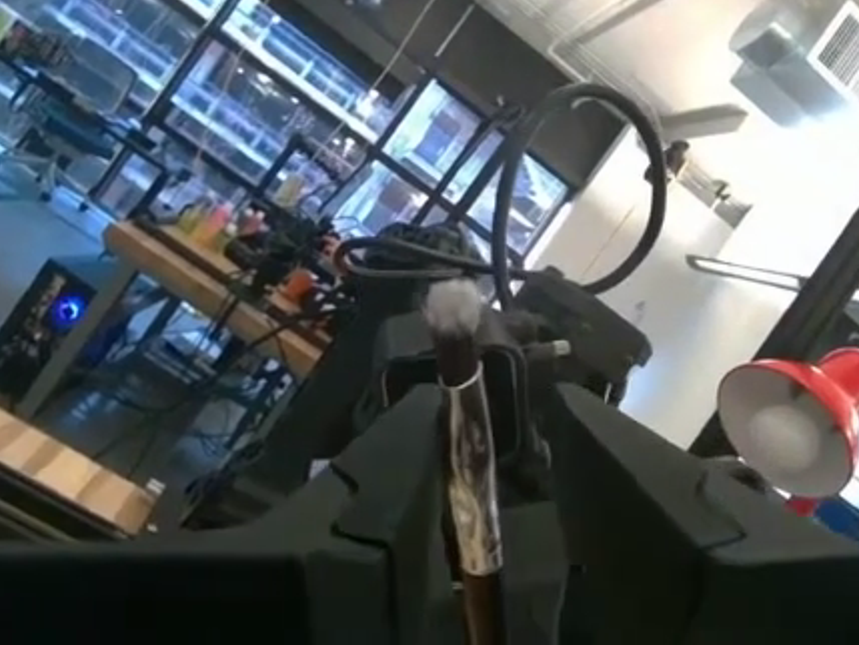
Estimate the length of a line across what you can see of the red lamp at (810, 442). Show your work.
True size ≈ 11.5 cm
Edge pixels: (799, 364), (819, 498)
Apparent size = √((819 − 799)² + (498 − 364)²) = 135 px
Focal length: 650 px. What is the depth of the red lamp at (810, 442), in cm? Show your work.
Distance = focal length × true size / apparent size = 650 × 11.5 / 135 = 55.4 cm
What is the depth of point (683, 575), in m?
0.062
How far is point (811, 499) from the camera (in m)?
0.558
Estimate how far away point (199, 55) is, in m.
4.030
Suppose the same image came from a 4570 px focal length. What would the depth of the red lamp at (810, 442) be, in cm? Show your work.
Distance = focal length × true size / apparent size = 4570 × 11.5 / 135 = 389.3 cm
